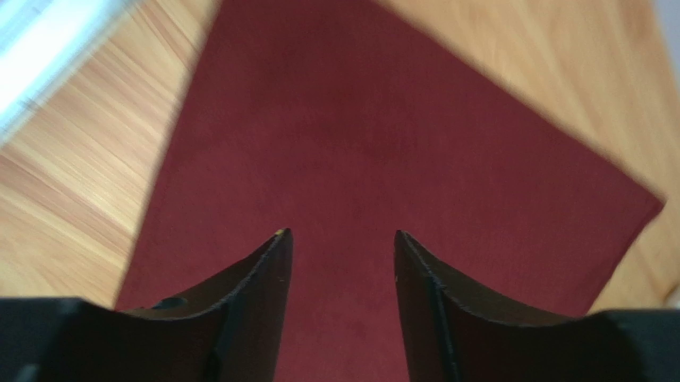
1. What forward advance puts the fingertips level with the cloth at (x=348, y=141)?
Approximately 12.4 cm
2. sideways offset the cloth vs gripper
Right by 0.2 cm
